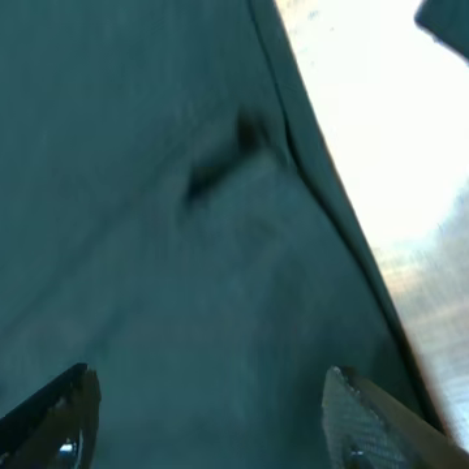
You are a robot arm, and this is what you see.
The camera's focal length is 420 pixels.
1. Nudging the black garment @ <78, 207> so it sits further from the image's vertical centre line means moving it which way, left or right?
left
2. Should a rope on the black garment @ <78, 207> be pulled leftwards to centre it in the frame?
no
